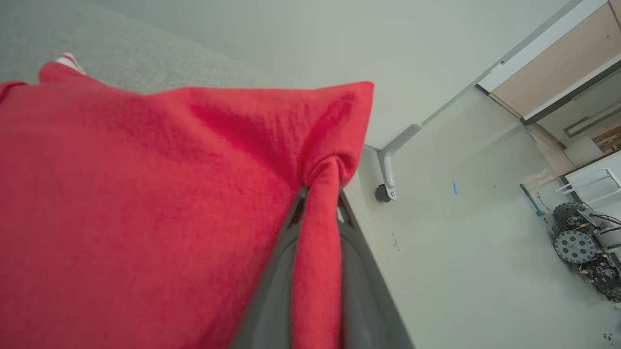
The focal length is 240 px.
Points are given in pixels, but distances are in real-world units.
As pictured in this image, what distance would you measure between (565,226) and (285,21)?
7.632 feet

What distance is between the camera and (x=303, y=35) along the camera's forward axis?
21.59 inches

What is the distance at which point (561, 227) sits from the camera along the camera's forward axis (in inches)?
65.89

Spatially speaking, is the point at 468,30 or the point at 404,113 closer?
the point at 468,30

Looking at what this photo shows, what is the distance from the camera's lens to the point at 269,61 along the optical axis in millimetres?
593

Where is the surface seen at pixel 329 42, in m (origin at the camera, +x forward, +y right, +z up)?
(0.569, 0.046, 0.317)

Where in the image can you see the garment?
[144,194]

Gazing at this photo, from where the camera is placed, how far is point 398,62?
640 millimetres

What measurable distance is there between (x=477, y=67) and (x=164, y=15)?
823 millimetres

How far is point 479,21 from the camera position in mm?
565

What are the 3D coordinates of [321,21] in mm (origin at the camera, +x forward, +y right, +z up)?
(526, 24, 340)

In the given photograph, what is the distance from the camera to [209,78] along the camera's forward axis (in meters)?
0.24

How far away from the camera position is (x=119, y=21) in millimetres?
215

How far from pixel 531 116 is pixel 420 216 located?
2.99 m

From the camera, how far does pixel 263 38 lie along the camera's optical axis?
54.8 cm

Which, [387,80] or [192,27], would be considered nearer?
[192,27]

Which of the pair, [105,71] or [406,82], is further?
[406,82]

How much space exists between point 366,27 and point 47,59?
22.26 inches
